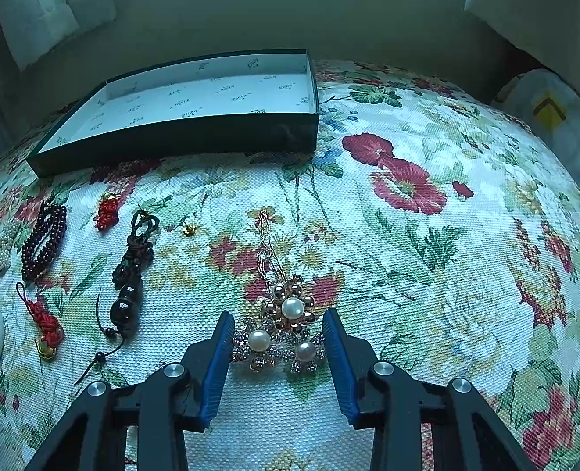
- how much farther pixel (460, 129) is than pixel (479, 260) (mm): 105
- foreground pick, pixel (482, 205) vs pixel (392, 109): pixel (482, 205)
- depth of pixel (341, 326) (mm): 102
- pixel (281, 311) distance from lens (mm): 126
